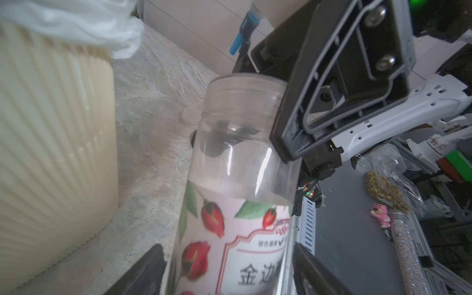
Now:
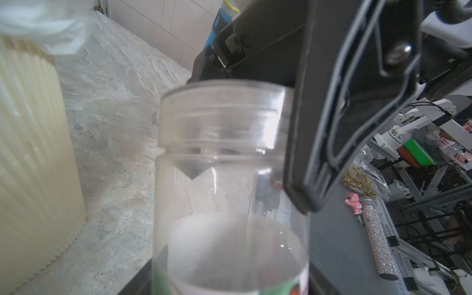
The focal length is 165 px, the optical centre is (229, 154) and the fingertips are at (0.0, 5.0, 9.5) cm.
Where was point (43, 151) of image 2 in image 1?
[99, 140]
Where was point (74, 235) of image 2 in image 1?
[109, 218]
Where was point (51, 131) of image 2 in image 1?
[106, 124]
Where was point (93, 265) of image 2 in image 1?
[123, 246]
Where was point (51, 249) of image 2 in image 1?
[92, 226]
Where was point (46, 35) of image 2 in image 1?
[116, 43]
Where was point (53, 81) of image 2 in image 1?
[113, 82]
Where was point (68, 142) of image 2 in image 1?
[114, 133]
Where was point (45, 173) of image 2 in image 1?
[98, 159]
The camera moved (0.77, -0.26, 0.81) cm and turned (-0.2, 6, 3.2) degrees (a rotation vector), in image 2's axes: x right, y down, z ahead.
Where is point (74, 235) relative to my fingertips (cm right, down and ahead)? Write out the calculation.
Same point in image 1: (109, 218)
Lens distortion: small
Corrected for the turn = (109, 218) rotated by (0.2, -6, -3.2) degrees = (85, 231)
Disparity in x = 85 − 74 = 11 px
Pixels from centre = 85 − 229 = -144 px
Depth = (focal length × move right − pixels from centre × move ahead) / disparity = (165 × 0.77 − (-144) × 0.81) / 11 = (127.05 − (-116.64)) / 11 = 243.69 / 11 = 22.2 cm
Right of the camera ≈ -20.8 cm
Down from the camera ≈ 10.2 cm
From the fingertips = (right, down, depth) − fingertips = (-20.8, 10.2, 22.2) − (0.0, 5.0, 9.5) = (-20.8, 5.2, 12.7) cm
Would closing now pinch that exact spot? no
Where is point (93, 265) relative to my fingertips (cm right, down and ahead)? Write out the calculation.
Same point in image 1: (123, 246)
Lens distortion: small
Corrected for the turn = (123, 246) rotated by (0.2, -6, -3.2) degrees = (103, 259)
Disparity in x = 103 − 93 = 10 px
Pixels from centre = 103 − 229 = -126 px
Depth = (focal length × move right − pixels from centre × move ahead) / disparity = (165 × 0.77 − (-126) × 0.81) / 10 = (127.05 − (-102.06)) / 10 = 229.11 / 10 = 22.9 cm
Right of the camera ≈ -18.9 cm
Down from the camera ≈ 14.5 cm
From the fingertips = (right, down, depth) − fingertips = (-18.9, 14.5, 22.9) − (0.0, 5.0, 9.5) = (-18.9, 9.5, 13.4) cm
Would closing now pinch that exact spot? no
